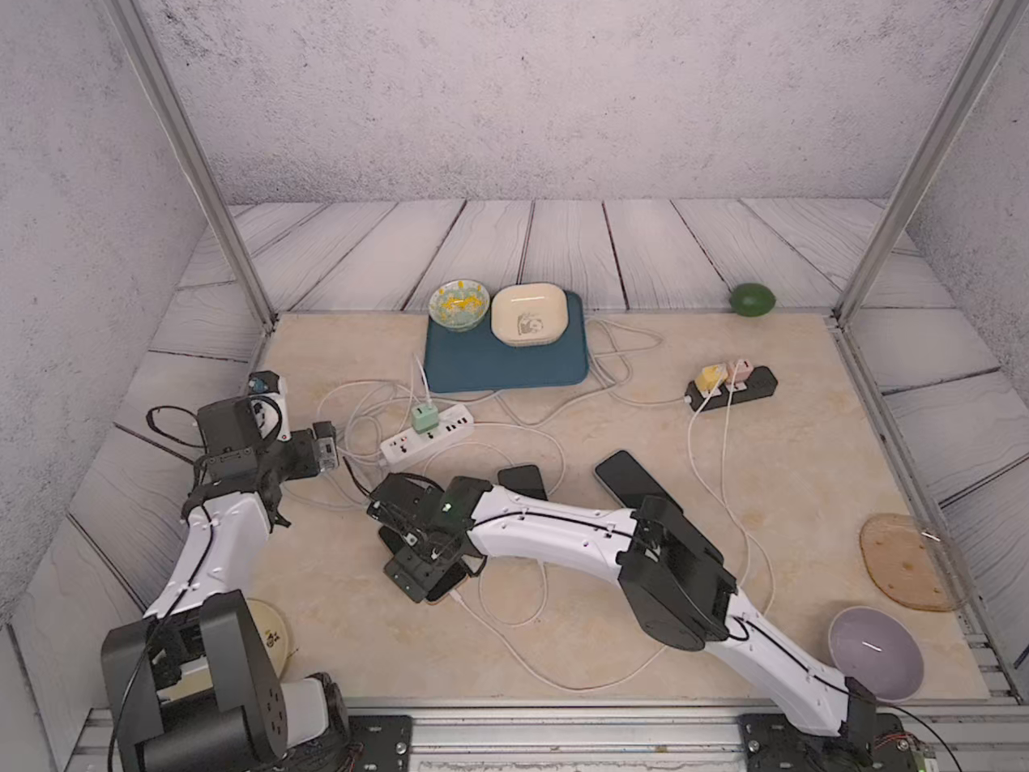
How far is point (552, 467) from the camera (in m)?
1.009
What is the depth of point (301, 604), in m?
0.869
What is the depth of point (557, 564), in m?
0.599
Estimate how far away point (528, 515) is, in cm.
62.4
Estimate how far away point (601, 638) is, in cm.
83.6
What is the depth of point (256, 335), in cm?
126.5
